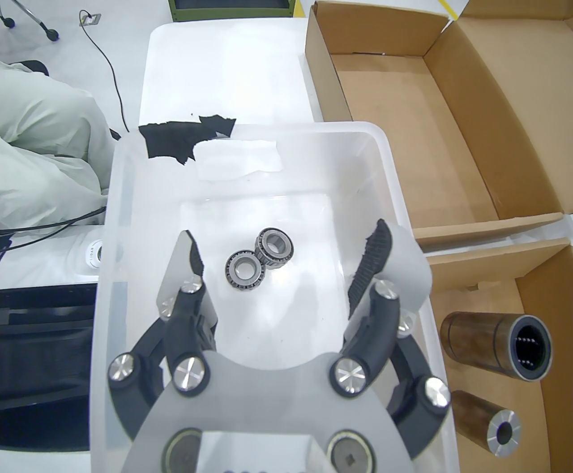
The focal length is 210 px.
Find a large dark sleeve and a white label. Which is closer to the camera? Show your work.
Large dark sleeve: pixel (496, 344), depth ≈ 14.9 cm
White label: pixel (237, 159), depth ≈ 18.0 cm
Compare the depths: 14.9 < 18.0
Answer: large dark sleeve
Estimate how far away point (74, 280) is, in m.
0.41
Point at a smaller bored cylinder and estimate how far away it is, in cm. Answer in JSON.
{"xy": [489, 429], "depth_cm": 13.9}
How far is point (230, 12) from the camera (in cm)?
103.4
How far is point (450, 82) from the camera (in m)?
0.28
